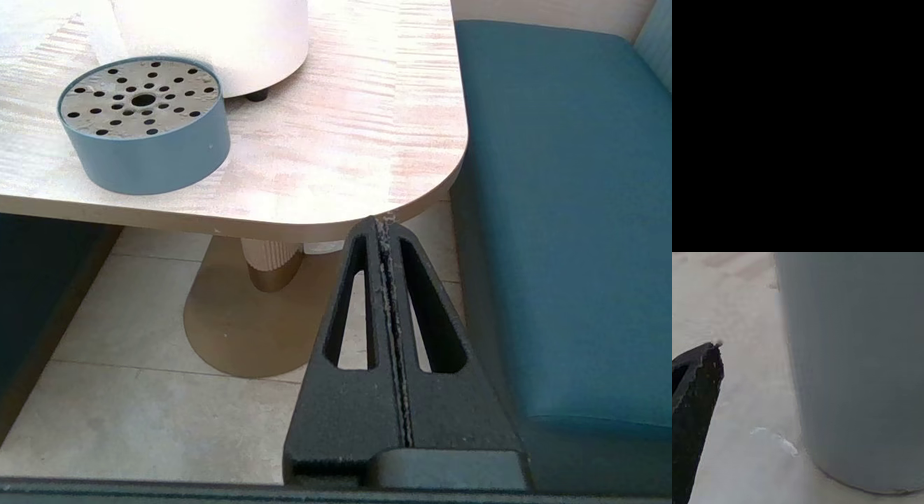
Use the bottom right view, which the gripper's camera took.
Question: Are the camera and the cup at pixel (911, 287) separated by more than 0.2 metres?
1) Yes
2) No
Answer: 2

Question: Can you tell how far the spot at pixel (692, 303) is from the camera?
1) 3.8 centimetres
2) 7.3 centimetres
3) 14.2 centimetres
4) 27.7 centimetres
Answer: 4

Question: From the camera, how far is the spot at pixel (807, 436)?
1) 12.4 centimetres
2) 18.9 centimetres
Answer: 2

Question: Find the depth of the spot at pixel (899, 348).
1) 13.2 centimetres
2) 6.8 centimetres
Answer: 1

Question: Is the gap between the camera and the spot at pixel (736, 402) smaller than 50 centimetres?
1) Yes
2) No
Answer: 1

